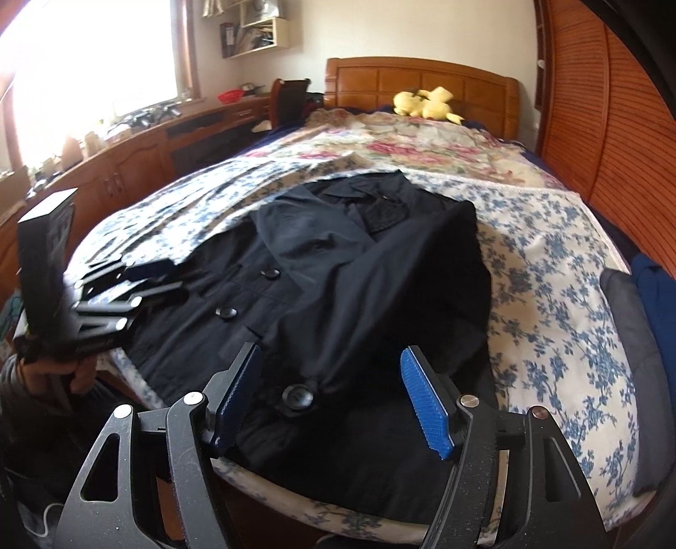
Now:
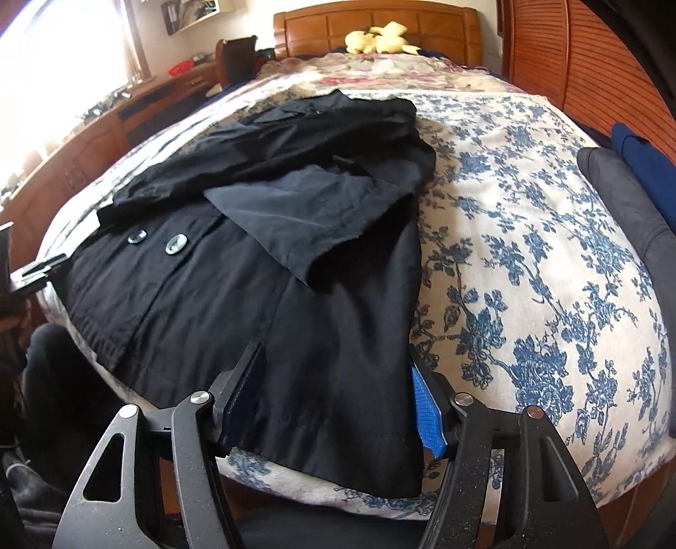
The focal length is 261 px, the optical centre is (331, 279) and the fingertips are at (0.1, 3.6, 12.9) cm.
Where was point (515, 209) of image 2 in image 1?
[547, 332]
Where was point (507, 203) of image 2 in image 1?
[541, 326]
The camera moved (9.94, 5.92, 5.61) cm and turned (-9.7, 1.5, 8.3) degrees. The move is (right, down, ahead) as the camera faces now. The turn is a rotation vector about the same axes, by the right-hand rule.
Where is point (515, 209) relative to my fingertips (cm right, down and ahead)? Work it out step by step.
Match in image 1: (547, 332)
Lens distortion: too large to triangulate
Estimated depth ≈ 21.9 cm
Right of the camera ≈ 19.7 cm
Down from the camera ≈ -7.5 cm
Offset = (right, down, depth) − fingertips = (19.7, -7.5, 21.9) − (0.1, 3.6, 12.9) = (19.6, -11.1, 9.0) cm
Between the fingers? no
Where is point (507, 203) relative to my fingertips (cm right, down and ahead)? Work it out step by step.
Match in image 1: (541, 326)
Lens distortion: too large to triangulate
Estimated depth ≈ 22.8 cm
Right of the camera ≈ 19.3 cm
Down from the camera ≈ -8.4 cm
Offset = (right, down, depth) − fingertips = (19.3, -8.4, 22.8) − (0.1, 3.6, 12.9) = (19.2, -12.0, 9.9) cm
Between the fingers? no
